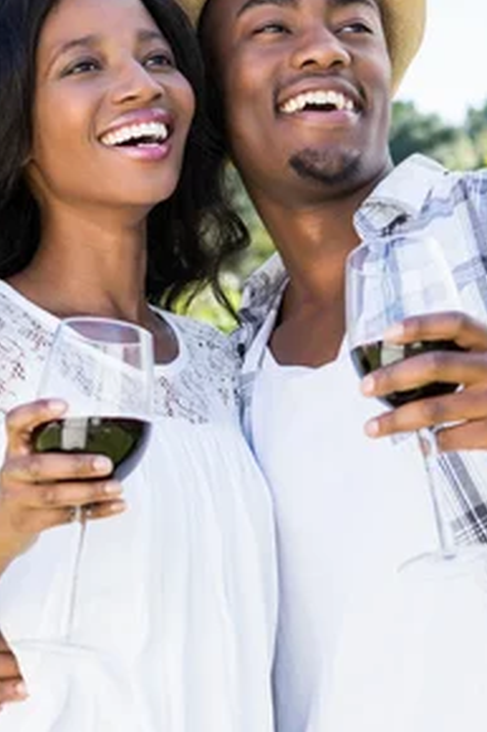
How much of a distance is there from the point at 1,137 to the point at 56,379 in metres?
1.07

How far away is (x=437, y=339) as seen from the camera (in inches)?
92.1

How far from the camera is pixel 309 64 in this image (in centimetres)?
383

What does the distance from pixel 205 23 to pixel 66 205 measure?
645 mm

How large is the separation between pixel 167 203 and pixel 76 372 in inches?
55.1

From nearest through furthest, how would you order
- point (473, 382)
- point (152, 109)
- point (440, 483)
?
point (473, 382)
point (440, 483)
point (152, 109)

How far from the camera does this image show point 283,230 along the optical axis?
3.92 metres

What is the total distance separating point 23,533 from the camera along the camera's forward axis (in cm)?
269

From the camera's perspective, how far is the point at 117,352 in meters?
2.67

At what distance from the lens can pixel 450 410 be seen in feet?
7.58

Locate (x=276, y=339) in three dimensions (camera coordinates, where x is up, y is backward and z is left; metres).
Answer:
(0.05, -3.80, -0.06)

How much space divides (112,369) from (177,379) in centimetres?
87

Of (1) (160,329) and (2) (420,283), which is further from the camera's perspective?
(1) (160,329)

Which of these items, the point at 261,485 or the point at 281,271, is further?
the point at 281,271

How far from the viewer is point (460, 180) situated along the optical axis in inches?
133

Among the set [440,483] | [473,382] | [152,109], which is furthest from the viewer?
[152,109]

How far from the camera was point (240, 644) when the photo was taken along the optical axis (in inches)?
124

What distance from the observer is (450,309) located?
8.02 ft

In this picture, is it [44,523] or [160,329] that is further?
[160,329]

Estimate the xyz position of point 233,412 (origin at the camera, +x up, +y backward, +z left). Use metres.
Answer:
(-0.08, -3.54, 0.02)

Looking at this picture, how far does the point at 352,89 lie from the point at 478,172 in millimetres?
525

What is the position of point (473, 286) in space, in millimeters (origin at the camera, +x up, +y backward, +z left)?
(125, -3204, -360)

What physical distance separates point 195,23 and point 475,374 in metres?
1.94
